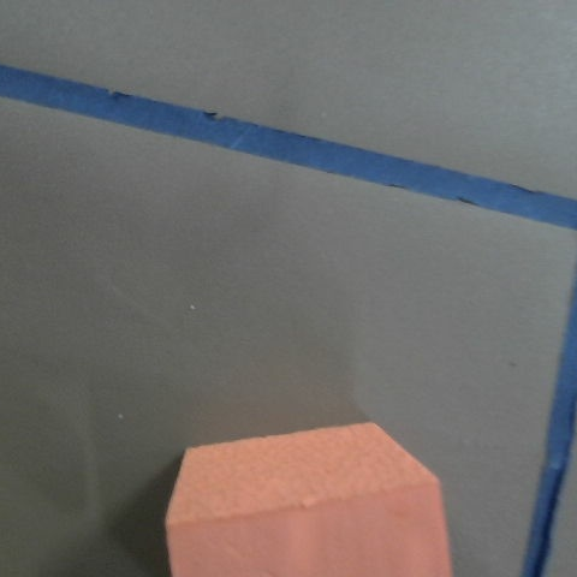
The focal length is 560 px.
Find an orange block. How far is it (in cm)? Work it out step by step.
Pixel: (334, 501)
Endpoints: (171, 500), (441, 500)
Size in the image = 441 − 171 = 270 px
True size ≈ 6.1 cm
Distance = focal length × true size / size in the image = 560 × 6.1 / 270 = 12.7 cm
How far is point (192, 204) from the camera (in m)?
0.178
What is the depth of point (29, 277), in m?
0.174
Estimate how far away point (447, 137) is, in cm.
18.6
